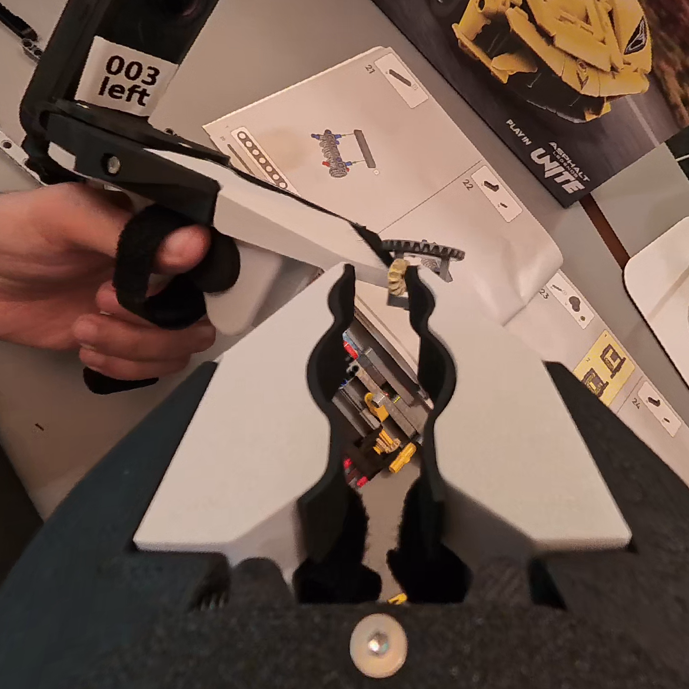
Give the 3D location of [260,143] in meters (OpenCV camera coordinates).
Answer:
(-0.063, -0.155, 0.362)

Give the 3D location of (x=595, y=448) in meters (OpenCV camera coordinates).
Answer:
(0.040, 0.016, 0.074)

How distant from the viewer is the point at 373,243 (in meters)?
0.161

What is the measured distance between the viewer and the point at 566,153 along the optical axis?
401mm

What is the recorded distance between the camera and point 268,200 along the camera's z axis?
0.162 meters

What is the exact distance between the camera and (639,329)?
1.435ft

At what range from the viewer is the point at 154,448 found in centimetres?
8.1

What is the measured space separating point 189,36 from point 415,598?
349mm

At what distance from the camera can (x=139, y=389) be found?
30.9 cm

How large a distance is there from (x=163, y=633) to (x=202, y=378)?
0.156 ft

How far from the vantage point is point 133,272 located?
17.6 centimetres

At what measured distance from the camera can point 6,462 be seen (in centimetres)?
27.4

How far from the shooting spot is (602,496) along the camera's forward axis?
0.220 ft

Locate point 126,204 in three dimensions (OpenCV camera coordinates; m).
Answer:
(-0.085, -0.056, 0.193)
